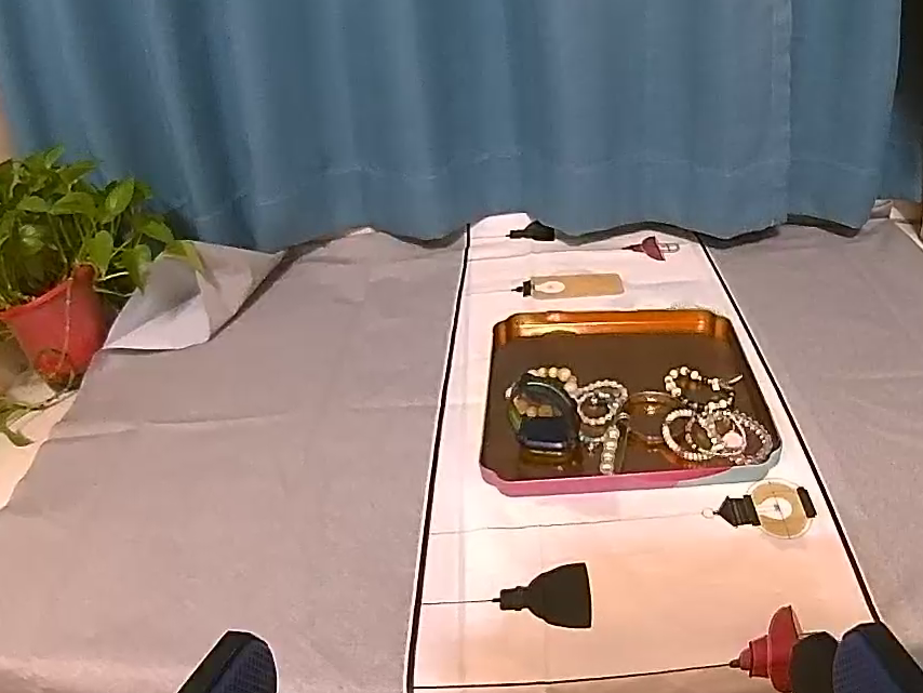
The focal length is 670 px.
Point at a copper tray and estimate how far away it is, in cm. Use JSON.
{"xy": [632, 347], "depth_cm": 69.7}
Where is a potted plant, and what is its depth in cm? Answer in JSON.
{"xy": [38, 250], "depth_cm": 59.9}
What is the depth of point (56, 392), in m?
0.714
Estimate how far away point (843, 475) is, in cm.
53.0
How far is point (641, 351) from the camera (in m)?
0.688
